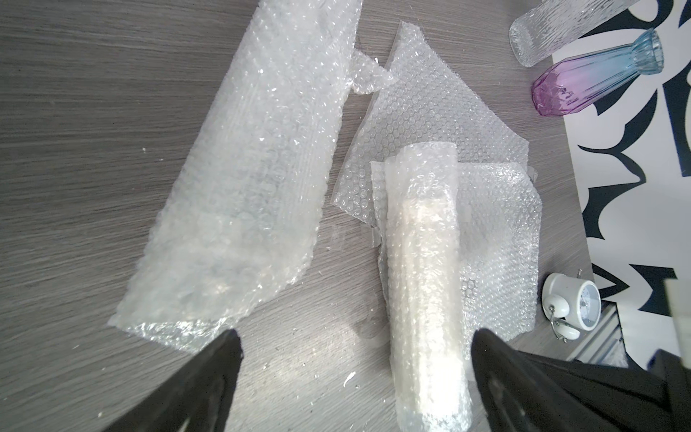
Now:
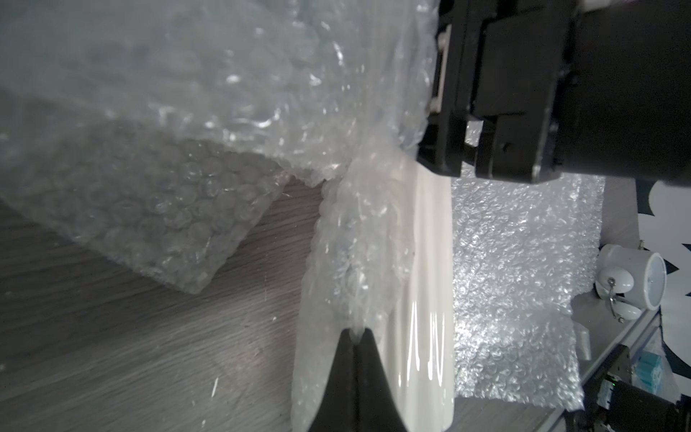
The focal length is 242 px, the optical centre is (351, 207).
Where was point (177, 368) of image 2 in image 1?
hidden
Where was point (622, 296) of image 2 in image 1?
[564, 319]
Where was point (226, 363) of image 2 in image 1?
hidden
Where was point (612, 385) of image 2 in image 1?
hidden
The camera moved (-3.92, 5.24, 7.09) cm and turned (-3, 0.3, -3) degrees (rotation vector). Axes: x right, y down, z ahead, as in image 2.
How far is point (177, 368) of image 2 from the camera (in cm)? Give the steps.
Same point in image 1: hidden, so can't triangulate
Depth by eye ≈ 12.0 cm
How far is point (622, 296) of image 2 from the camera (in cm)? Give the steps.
Same point in image 1: (564, 319)
Lens distortion: small, but non-square pixels can throw off triangulation
Depth by eye ≈ 32.6 cm
